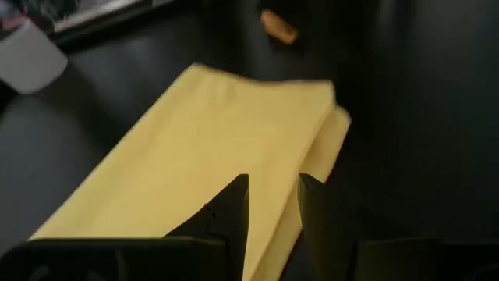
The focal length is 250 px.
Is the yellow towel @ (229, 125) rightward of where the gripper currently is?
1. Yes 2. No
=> 2. No
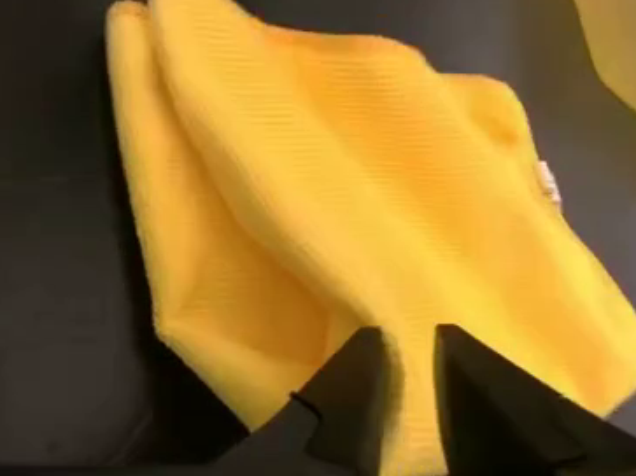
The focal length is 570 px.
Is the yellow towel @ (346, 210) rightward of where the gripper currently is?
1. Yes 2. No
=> 2. No
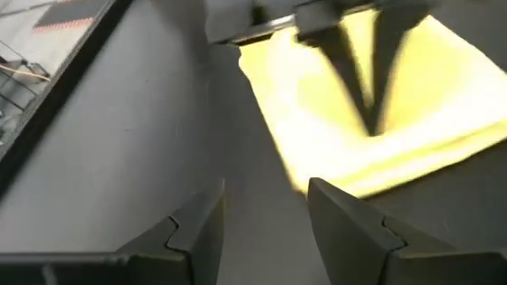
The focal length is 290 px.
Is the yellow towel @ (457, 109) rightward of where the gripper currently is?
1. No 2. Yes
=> 2. Yes
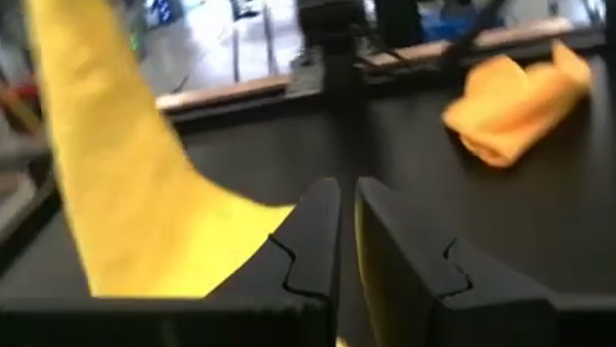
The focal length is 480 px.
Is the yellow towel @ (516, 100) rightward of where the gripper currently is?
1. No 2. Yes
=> 2. Yes
